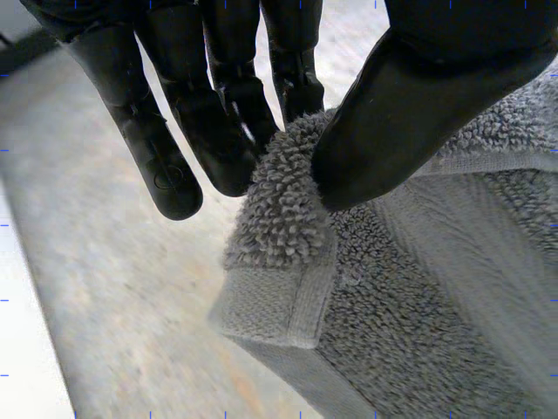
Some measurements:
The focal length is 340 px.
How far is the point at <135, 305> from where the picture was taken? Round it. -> 55 cm.
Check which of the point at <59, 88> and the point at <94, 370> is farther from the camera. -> The point at <59, 88>.
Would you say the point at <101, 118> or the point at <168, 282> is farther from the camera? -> The point at <101, 118>.
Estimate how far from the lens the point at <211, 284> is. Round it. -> 55 cm.
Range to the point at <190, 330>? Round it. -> 51 cm.
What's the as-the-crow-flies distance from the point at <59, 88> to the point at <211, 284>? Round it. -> 76 cm.
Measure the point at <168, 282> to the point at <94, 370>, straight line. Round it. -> 16 cm.
